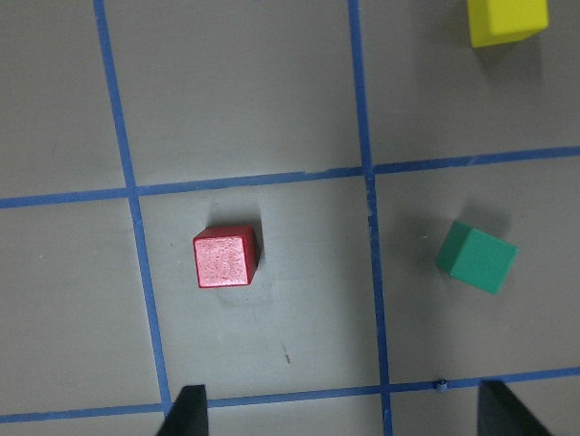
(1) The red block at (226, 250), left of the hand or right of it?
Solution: left
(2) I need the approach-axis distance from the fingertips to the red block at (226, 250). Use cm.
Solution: ~24.9 cm
